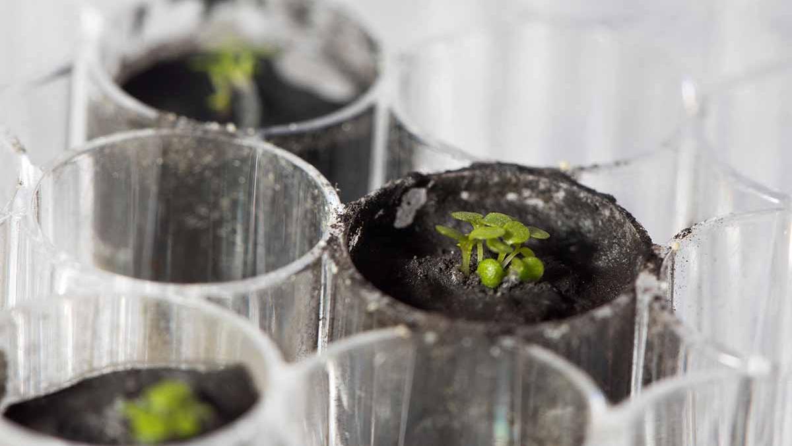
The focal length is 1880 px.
Measured point to point, pixel x=676, y=24 and the tiny green sprout located at x=499, y=244 are 2 inches apart.
Measured point to point, the clear plastic pot located at x=442, y=413 and pixel x=121, y=231 are 1 inch apart.
Relative to the camera, the tiny green sprout located at x=499, y=244 sits at a depth of 3 inches.
The camera sees pixel x=121, y=231 at a depth of 3 inches.
Pixel x=96, y=24 and pixel x=752, y=317 differ in depth, and the closer of them is pixel x=752, y=317.
Along the camera's viewing axis, the transparent plastic tube located at x=187, y=227 is 3 inches out.
From the camera's viewpoint, the closer of the clear plastic pot located at x=442, y=413 and pixel x=676, y=24 is the clear plastic pot located at x=442, y=413.
